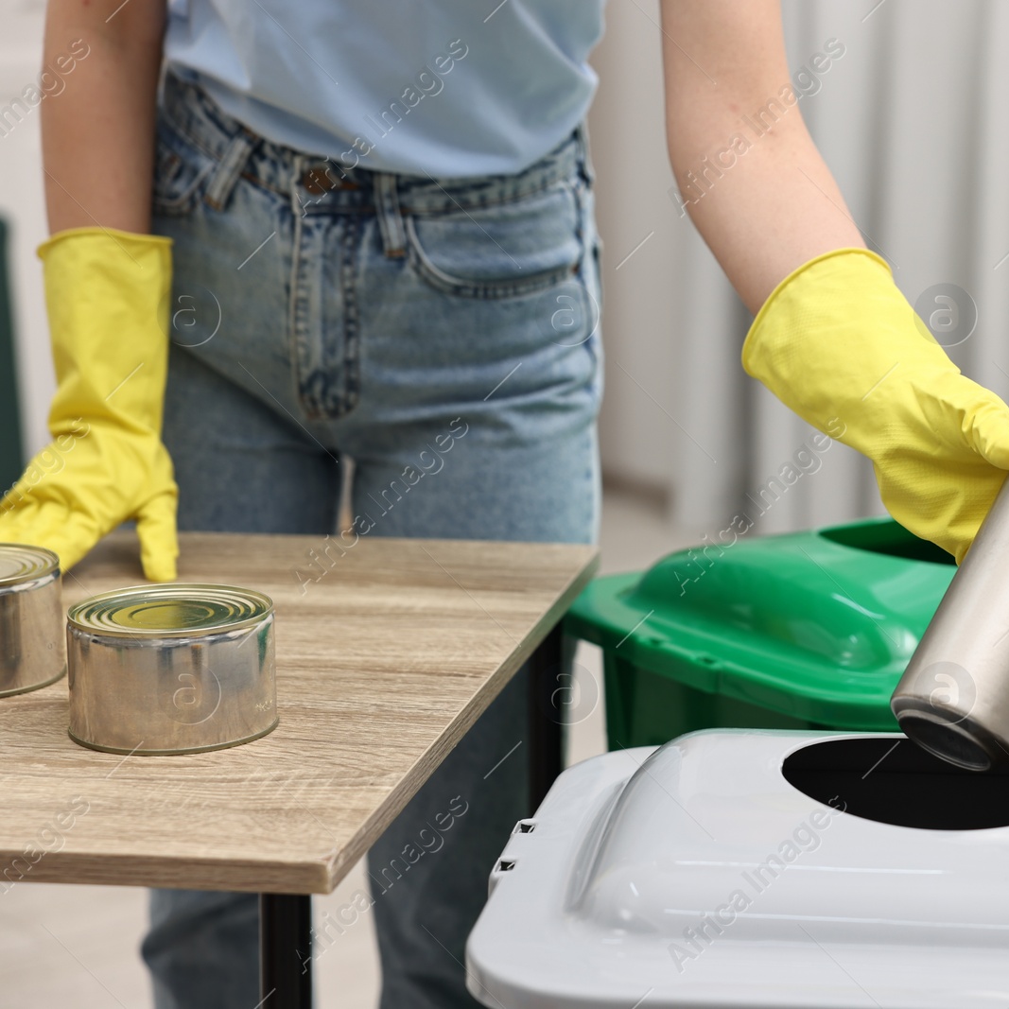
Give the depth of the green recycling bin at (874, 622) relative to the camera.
1.24 m

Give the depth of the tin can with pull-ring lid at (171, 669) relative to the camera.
1.01 m

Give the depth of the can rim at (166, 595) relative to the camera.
1.06 m

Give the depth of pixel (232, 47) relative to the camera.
1.31 m

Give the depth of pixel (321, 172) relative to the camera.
1.32 m

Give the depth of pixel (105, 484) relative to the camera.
1.31 m

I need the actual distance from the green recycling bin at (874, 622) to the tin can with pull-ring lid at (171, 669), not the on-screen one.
0.40 m

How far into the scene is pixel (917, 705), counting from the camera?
0.99 m

